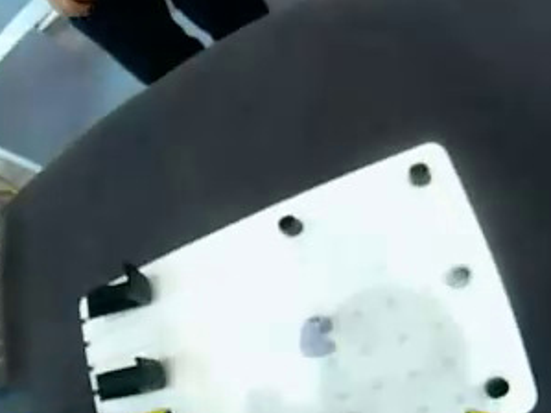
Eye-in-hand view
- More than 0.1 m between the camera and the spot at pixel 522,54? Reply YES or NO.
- YES.
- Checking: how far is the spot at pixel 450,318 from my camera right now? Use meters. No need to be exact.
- Its depth is about 0.18 m.
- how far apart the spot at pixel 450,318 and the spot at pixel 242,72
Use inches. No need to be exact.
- That's roughly 9 in.
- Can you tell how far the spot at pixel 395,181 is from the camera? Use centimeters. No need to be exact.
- Close to 21 cm.
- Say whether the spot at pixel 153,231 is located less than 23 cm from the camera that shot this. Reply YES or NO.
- NO.
